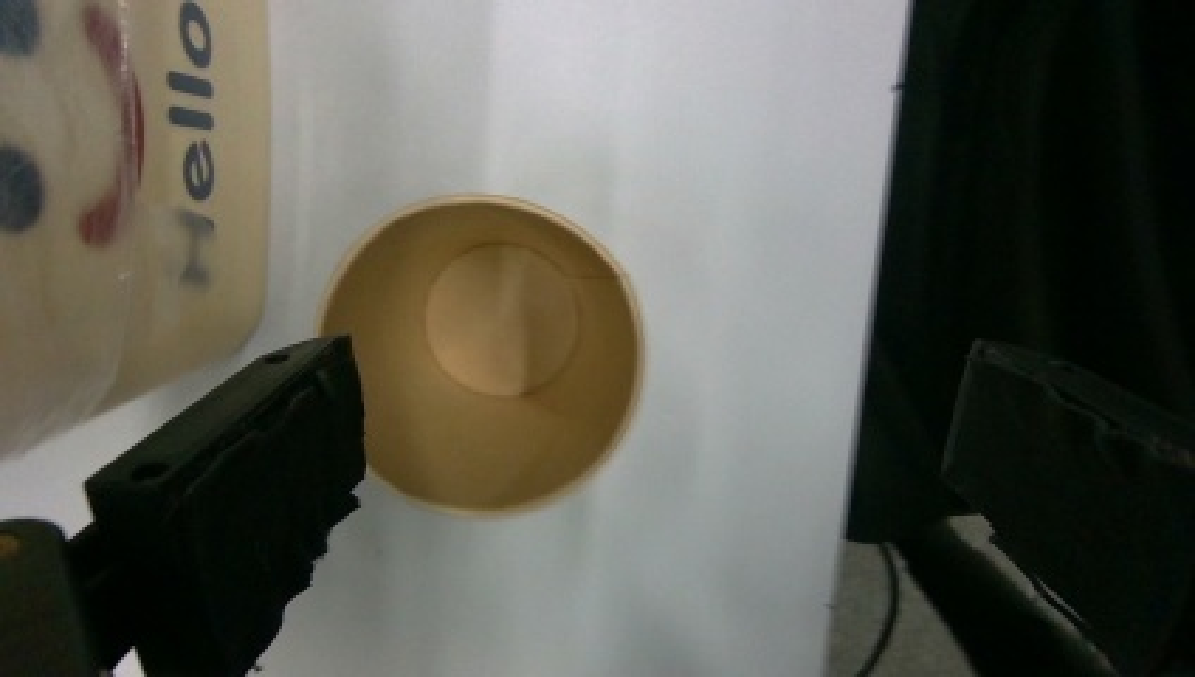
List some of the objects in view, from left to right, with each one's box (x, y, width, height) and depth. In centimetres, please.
1. beige paper cup: [318, 195, 325, 318]; 21.3 cm
2. black curtain: [848, 0, 347, 542]; 19.0 cm

